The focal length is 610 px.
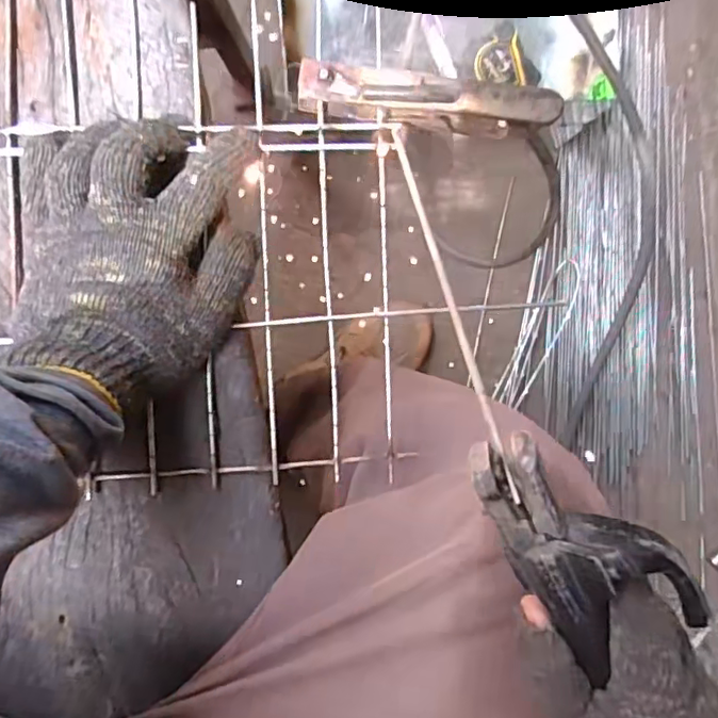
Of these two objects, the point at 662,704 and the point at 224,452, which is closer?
the point at 662,704

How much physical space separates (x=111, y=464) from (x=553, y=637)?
0.901 feet

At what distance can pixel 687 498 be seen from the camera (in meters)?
0.848

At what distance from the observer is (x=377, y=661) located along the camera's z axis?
1.030 feet

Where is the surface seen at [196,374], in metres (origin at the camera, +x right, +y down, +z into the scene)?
(-0.101, 0.010, 0.376)

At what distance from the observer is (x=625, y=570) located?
0.254 m

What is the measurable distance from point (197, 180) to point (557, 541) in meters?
0.267

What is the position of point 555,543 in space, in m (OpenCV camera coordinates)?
(0.080, 0.075, 0.247)

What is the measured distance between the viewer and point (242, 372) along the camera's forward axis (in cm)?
39.1

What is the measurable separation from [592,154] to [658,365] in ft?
0.990

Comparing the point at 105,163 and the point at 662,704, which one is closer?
the point at 662,704

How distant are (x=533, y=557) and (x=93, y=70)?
1.241 ft

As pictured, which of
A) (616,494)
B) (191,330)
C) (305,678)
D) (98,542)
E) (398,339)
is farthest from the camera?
(616,494)

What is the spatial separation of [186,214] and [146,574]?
0.734ft

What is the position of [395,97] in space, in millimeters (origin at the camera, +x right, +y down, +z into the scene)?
(23, -162, 375)

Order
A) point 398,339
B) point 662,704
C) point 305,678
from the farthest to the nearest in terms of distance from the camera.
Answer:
point 398,339
point 305,678
point 662,704

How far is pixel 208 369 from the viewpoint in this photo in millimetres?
381

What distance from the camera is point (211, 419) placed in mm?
381

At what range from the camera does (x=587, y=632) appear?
0.266 meters

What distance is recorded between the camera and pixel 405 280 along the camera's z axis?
80.2 cm

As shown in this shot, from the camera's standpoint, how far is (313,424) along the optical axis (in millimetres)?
593

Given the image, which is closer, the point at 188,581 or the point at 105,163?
the point at 105,163

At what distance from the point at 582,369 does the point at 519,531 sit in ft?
2.041
